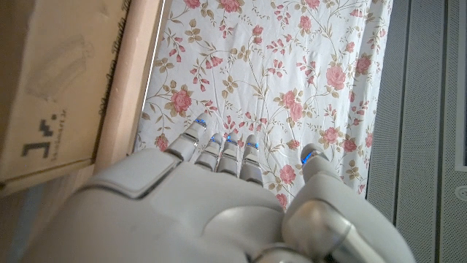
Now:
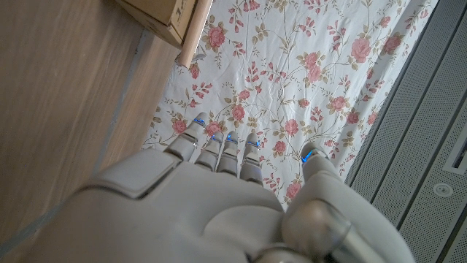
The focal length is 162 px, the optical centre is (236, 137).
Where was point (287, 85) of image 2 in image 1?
[270, 130]
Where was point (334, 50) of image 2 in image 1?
[310, 83]
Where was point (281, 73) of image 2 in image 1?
[261, 120]
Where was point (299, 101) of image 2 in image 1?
[288, 143]
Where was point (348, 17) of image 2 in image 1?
[314, 50]
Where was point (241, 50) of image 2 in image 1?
[212, 107]
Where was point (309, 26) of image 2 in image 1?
[278, 67]
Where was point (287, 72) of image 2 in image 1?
[268, 117]
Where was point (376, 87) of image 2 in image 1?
[363, 108]
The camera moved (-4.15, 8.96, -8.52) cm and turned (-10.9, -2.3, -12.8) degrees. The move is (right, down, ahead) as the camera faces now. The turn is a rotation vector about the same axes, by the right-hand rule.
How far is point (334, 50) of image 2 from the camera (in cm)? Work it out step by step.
Same point in image 1: (310, 83)
Lens distortion: small, but non-square pixels can throw off triangulation
Depth by eye ≈ 63.1 cm
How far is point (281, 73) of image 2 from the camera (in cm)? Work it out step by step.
Same point in image 1: (261, 120)
Lens distortion: small, but non-square pixels can throw off triangulation
Depth by eye ≈ 61.5 cm
